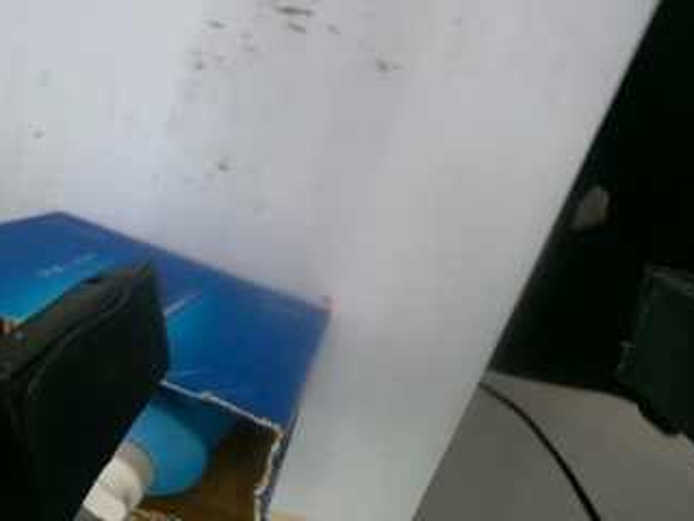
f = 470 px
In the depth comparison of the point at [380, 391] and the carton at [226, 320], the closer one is the carton at [226, 320].
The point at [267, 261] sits 389 millimetres from the camera.
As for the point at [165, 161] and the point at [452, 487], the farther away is the point at [452, 487].
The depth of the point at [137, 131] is 369 millimetres.
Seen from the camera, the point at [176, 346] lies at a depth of 272 millimetres.
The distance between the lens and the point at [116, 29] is 350 millimetres.
